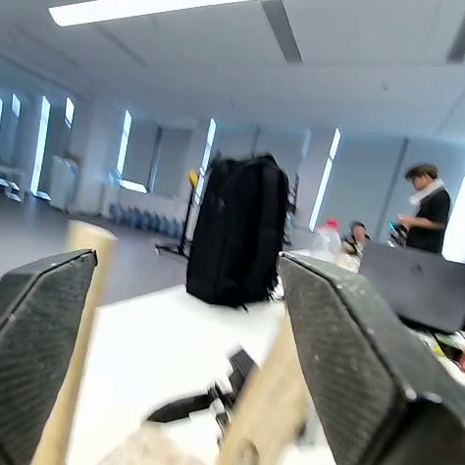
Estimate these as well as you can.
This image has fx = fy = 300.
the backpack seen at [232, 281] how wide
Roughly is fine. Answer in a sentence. Width-wise, the backpack seen at [232, 281] comes in at 25 cm.
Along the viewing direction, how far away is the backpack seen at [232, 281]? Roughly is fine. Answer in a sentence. The camera's distance to the backpack seen at [232, 281] comes out to 82 cm.
